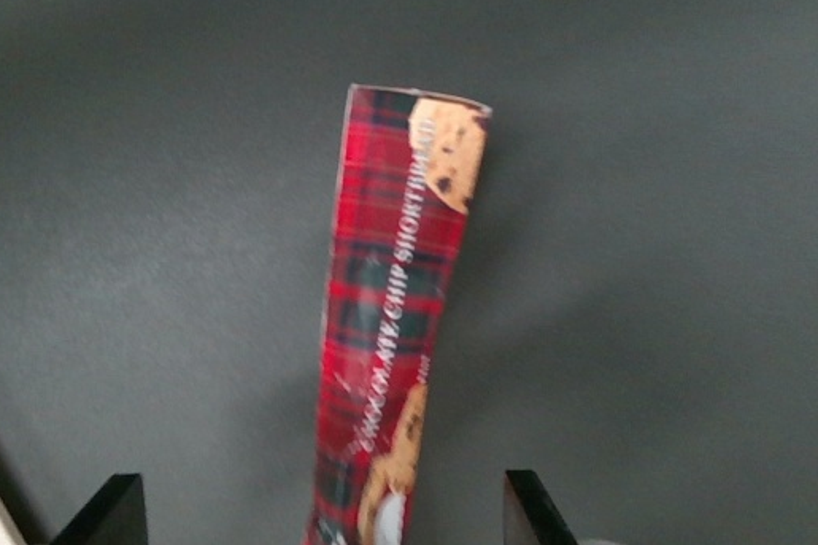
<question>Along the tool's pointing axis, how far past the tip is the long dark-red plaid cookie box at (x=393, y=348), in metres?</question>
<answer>0.014 m</answer>
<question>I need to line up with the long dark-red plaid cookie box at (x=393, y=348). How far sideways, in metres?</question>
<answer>right by 0.020 m</answer>
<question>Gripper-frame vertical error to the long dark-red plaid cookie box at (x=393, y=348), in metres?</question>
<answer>up by 0.030 m</answer>
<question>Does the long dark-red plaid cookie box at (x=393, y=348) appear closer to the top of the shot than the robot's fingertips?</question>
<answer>yes</answer>
